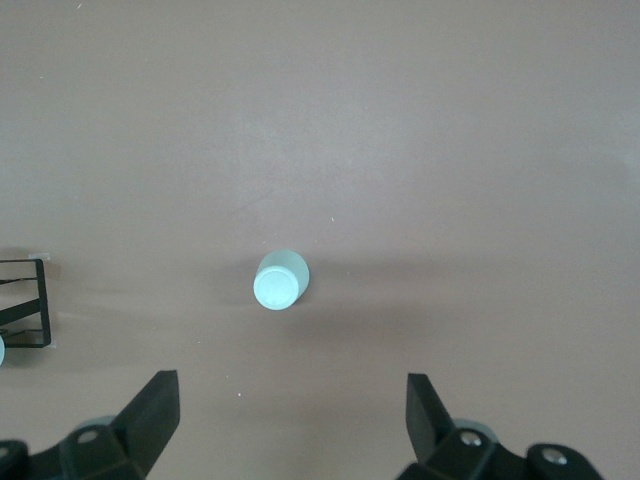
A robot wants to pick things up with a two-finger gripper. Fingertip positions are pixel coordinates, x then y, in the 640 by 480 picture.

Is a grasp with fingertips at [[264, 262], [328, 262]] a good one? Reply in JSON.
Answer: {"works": false, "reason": "slips"}

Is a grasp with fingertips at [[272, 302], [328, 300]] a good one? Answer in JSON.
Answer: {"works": false, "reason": "finger_hits_object"}

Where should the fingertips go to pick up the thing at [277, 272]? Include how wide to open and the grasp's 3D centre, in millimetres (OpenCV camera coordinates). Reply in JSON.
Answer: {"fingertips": [[254, 265], [306, 293]], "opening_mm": 77, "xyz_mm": [-54, 50, 505]}

